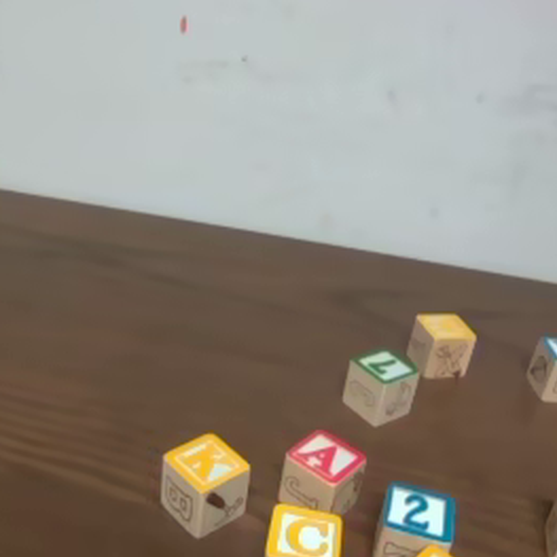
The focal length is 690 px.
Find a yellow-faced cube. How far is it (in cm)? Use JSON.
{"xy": [441, 346], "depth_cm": 43.2}
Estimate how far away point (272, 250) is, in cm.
59.6
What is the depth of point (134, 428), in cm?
38.0
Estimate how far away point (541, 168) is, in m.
0.55
